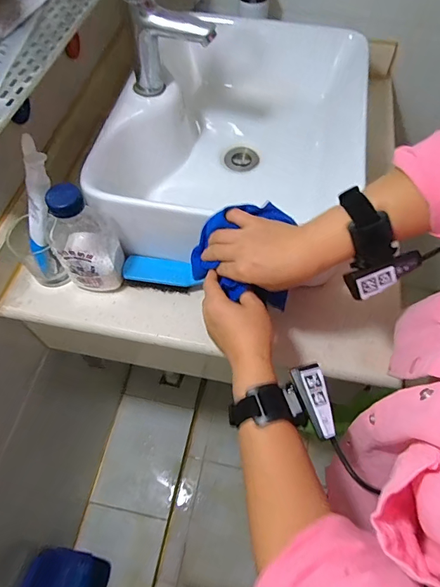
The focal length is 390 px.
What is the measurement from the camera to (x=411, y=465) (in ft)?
0.744

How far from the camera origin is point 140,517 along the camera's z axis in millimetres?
1114

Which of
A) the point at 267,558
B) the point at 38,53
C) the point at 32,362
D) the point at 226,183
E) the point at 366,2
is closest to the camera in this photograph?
the point at 267,558

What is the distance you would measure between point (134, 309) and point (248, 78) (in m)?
0.524

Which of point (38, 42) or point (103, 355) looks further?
point (103, 355)

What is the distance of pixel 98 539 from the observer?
1.053 m

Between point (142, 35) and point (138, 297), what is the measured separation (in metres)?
0.361

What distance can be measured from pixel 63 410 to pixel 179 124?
0.923 m

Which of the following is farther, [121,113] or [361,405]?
[361,405]

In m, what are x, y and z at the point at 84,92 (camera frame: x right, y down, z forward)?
(-0.258, -0.381, 0.733)

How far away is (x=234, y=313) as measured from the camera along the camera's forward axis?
41.0 cm

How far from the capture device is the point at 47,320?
22.07 inches

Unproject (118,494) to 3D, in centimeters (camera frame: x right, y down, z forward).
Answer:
(-29.3, 58.1, 113.1)

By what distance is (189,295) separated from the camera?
0.573 m

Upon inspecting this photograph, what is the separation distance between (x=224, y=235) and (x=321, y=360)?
21.8 cm

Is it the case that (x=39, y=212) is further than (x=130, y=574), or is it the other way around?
(x=130, y=574)

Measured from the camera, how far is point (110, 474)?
1156 millimetres

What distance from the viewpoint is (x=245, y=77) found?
2.498ft

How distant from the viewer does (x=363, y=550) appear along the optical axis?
26.2 centimetres

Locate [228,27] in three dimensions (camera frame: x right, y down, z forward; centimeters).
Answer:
(1.6, -50.7, 73.3)

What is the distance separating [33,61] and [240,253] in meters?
0.315

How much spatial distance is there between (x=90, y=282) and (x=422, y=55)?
864 mm

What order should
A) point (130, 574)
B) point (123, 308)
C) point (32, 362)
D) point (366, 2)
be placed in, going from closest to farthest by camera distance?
point (123, 308)
point (366, 2)
point (130, 574)
point (32, 362)
